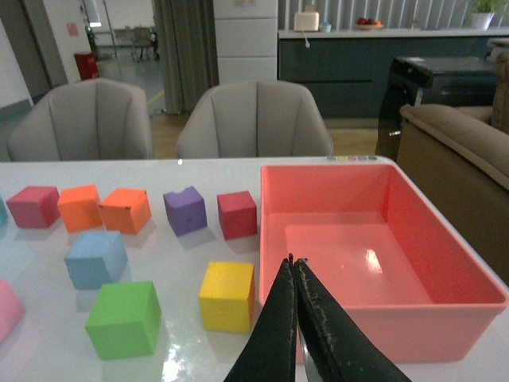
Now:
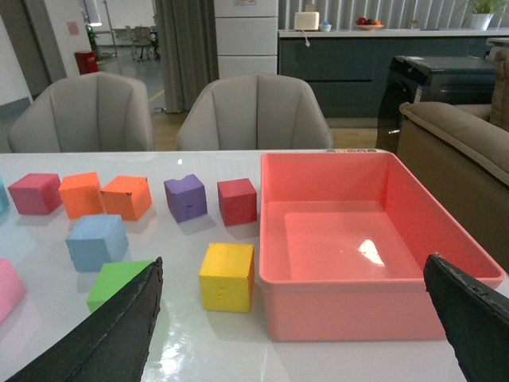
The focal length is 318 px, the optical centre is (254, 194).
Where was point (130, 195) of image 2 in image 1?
[129, 209]
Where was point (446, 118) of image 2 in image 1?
[447, 122]
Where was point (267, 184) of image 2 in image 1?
[267, 196]
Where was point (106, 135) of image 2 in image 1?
[106, 142]
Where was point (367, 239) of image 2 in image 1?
[368, 253]
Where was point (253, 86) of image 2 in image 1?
[253, 92]
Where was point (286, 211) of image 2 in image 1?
[287, 223]
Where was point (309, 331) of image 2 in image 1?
hidden
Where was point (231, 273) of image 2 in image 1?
[230, 294]
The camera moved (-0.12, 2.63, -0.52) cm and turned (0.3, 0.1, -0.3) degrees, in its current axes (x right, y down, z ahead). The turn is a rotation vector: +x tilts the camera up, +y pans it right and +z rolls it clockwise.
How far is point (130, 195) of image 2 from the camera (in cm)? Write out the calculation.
Match in image 1: (129, 209)
Lens distortion: small
Without the rotation = (129, 209) rotated by (-0.3, -0.1, 0.3) degrees = (128, 210)
Disparity in y = 210 - 195 = 15 px
Pixels from centre = 210 - 194 = 16 px
Depth = (focal length × move down - pixels from centre × move ahead) / disparity = (318 × 2.63 - 16 × (-0.52)) / 15 = (836.34 - (-8.32)) / 15 = 844.66 / 15 = 56.3 cm
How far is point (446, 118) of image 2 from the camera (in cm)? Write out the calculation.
Match in image 1: (447, 122)
Lens distortion: small
Without the rotation = (447, 122) rotated by (-0.3, -0.1, 0.3) degrees = (446, 125)
Disparity in y = 125 - 118 = 7 px, too small to triangulate
Depth by eye ≈ 131.0 cm
